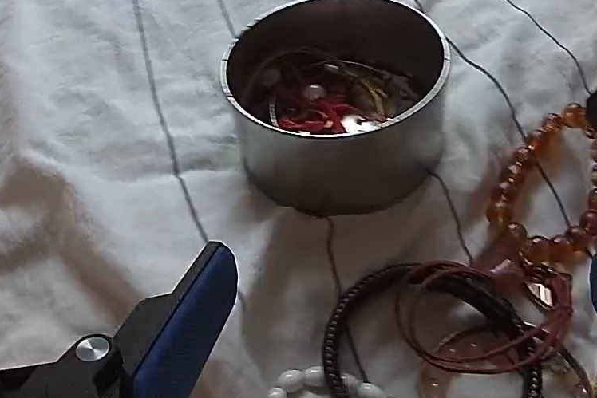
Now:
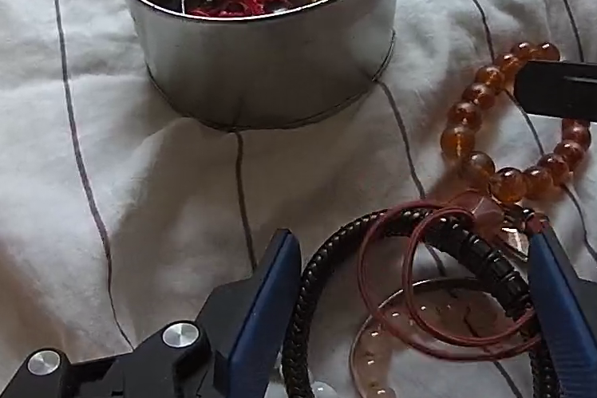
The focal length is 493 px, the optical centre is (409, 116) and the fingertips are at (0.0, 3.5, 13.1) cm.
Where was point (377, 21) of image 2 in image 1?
[432, 127]
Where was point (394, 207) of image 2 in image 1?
[426, 264]
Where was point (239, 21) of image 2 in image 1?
[330, 138]
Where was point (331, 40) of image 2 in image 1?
[398, 145]
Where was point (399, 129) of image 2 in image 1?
[451, 211]
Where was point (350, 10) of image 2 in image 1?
[413, 122]
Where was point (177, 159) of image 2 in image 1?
[284, 239]
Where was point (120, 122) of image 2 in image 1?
[232, 210]
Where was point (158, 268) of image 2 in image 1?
[273, 321]
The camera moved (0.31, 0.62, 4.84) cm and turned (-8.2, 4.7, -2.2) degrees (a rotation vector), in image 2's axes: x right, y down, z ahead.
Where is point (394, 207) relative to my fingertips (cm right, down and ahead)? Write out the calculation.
In image 1: (426, 264)
Lens distortion: too large to triangulate
Depth by eye: about 13.5 cm
Right of the camera = (x - centre x) * depth / focal length = (394 - 409) * 13.5 / 493 = -0.4 cm
Down from the camera = (y - centre y) * depth / focal length = (207 - 116) * 13.5 / 493 = 2.5 cm
Offset = (right, down, depth) - fingertips = (-0.4, 2.5, 13.5) - (0.0, 3.5, 13.1) = (-0.4, -1.0, 0.4) cm
Is that point where the fingertips would close? maybe
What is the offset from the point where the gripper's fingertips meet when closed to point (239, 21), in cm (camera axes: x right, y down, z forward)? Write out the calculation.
In image 1: (330, 138)
Lens distortion: too large to triangulate
Depth by eye: about 12.0 cm
Right of the camera: about -4.4 cm
Down from the camera: about -2.5 cm
Offset = (right, down, depth) - fingertips = (-4.4, -2.5, 12.0) - (0.0, 3.5, 13.1) = (-4.4, -6.0, -1.1) cm
Is that point where the fingertips would close? no
